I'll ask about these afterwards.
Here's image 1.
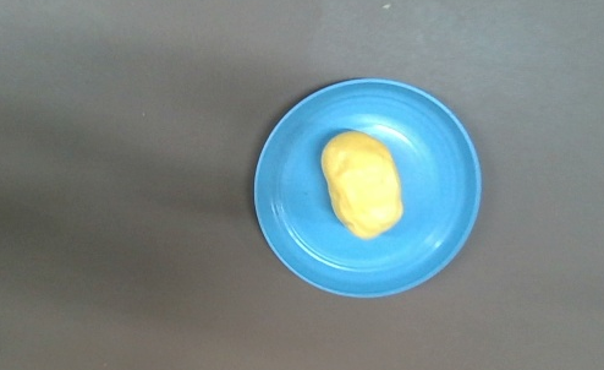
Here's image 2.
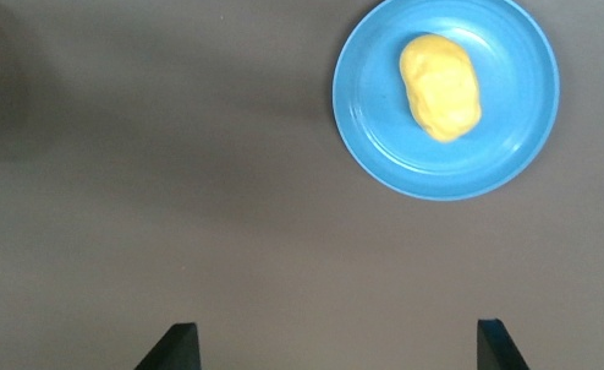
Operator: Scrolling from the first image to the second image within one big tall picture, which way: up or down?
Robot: down
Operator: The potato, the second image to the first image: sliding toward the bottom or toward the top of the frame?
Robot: toward the bottom
